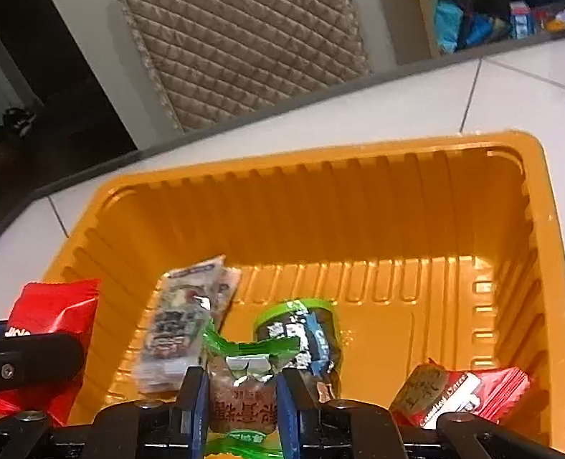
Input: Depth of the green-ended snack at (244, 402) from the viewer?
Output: 13.2cm
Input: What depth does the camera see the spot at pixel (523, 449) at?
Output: 7.7cm
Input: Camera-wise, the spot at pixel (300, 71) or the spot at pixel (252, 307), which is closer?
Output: the spot at pixel (252, 307)
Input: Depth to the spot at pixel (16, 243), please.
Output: 46.9cm
